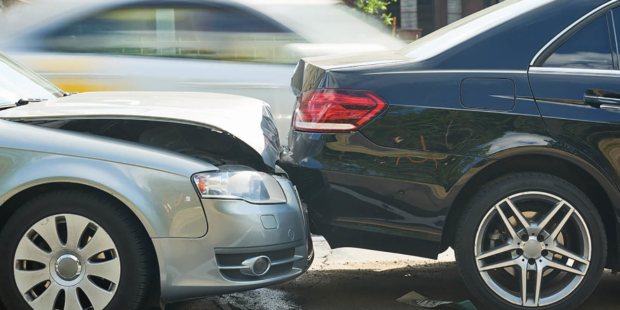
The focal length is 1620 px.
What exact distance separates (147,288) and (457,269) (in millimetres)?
3285

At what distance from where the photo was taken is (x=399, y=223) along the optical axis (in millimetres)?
7682

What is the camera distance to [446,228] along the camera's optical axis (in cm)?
786

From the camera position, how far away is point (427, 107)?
765cm

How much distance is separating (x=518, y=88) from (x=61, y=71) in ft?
23.6

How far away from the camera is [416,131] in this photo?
25.0 feet

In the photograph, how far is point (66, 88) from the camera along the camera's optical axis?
14.0 meters

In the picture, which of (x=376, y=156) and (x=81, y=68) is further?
(x=81, y=68)

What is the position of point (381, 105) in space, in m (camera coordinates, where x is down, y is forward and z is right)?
(-0.24, 7.69, 0.34)

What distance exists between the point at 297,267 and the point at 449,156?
2.88 ft

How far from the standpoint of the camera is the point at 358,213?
25.3 feet

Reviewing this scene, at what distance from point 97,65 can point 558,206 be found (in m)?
7.25

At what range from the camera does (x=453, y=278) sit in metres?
9.51

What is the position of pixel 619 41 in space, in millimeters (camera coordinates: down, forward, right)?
(-547, 7843, 1491)

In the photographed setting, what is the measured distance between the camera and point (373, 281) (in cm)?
946

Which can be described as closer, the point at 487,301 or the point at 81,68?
the point at 487,301

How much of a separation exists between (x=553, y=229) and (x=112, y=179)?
2.15m

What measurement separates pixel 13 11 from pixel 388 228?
789 centimetres

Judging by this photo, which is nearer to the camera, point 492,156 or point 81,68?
point 492,156

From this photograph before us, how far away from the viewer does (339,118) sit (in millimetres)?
7712

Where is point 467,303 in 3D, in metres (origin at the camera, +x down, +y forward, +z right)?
(0.75, 8.19, 0.79)
